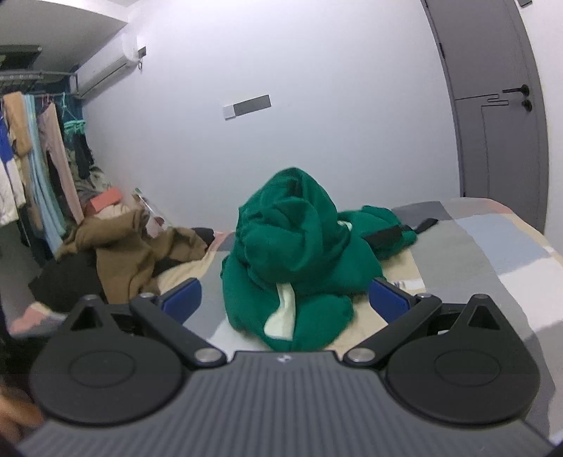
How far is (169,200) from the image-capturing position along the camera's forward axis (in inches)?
80.10

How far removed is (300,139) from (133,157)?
1421 millimetres

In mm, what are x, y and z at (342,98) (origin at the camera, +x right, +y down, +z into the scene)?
(376, -793, 1610)

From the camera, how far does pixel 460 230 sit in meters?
0.552

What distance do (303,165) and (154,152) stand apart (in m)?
1.209

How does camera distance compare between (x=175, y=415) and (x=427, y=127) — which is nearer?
(x=175, y=415)

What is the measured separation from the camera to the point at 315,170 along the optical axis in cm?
180.5

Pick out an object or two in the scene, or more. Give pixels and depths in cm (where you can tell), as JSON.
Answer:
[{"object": "switch plate", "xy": [248, 107], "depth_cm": 171.4}, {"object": "rail", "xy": [52, 94]}, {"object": "air conditioner", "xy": [106, 70], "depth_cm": 154.3}]

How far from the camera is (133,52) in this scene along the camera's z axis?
5.156ft

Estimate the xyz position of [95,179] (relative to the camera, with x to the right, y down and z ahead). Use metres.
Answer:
(-1.672, -0.336, 1.847)

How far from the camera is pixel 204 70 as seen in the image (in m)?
1.648

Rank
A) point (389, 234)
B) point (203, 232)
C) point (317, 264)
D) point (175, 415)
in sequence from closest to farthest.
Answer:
point (175, 415) → point (317, 264) → point (389, 234) → point (203, 232)

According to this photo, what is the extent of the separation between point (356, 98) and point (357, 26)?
0.543 meters

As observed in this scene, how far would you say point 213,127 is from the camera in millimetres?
1791

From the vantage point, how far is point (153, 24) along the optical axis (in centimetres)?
152.0

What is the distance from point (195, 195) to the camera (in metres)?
1.987

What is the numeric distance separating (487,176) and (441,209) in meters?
0.909

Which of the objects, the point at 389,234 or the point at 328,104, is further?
the point at 328,104
